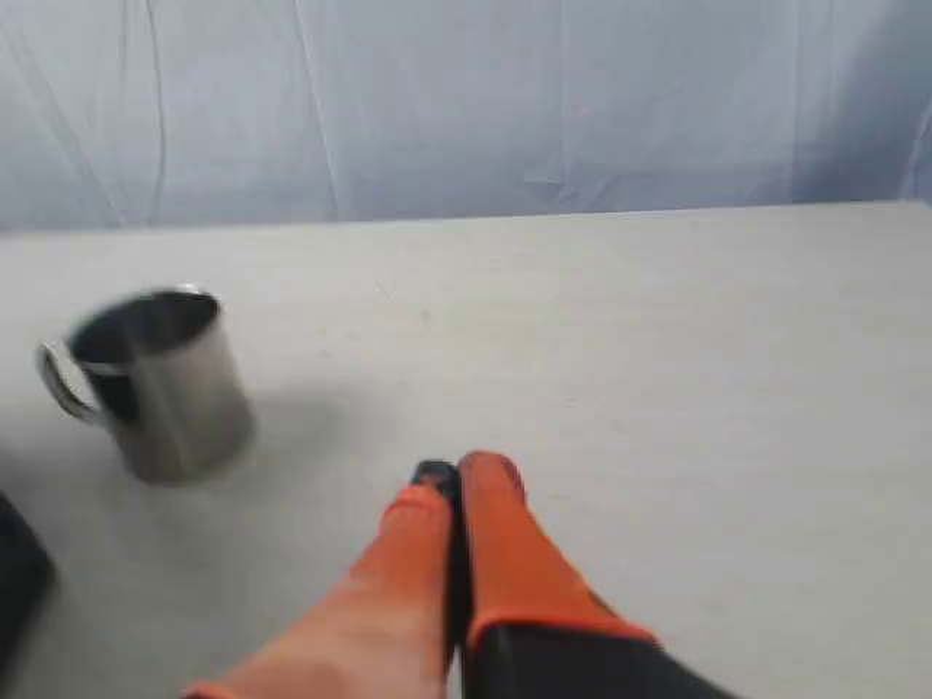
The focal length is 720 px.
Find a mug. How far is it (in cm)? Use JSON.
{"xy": [158, 382], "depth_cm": 38.4}
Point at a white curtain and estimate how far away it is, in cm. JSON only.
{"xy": [466, 102], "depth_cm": 73.2}
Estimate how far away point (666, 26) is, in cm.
67.8
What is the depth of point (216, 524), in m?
0.387
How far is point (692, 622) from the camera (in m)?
0.311
